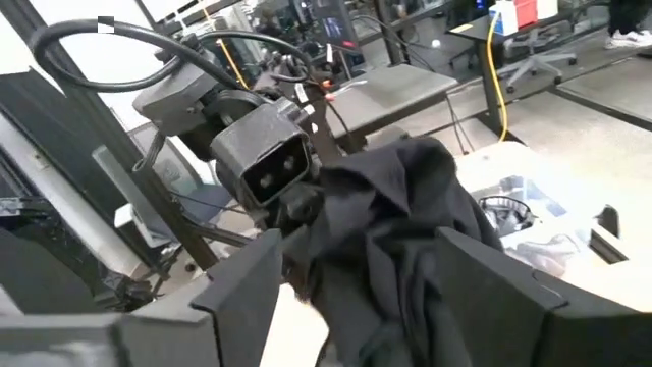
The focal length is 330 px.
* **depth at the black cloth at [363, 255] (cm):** 19.4
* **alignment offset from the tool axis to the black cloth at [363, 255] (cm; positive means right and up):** 0.8, -5.2
